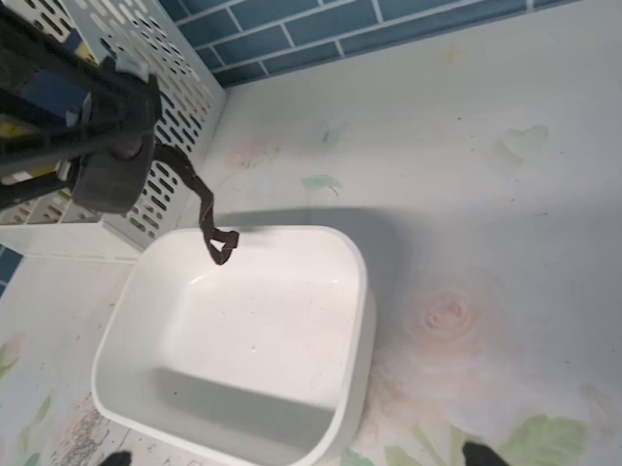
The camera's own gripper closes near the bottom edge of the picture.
Would the tool's pointing direction hit within 2 inches of the dark strap near (222,253)?
A: Yes
B: No

B: No

5.9 inches forward along the gripper axis — would that still leave it short of the dark strap near (222,253)?
A: Yes
B: No

A: Yes

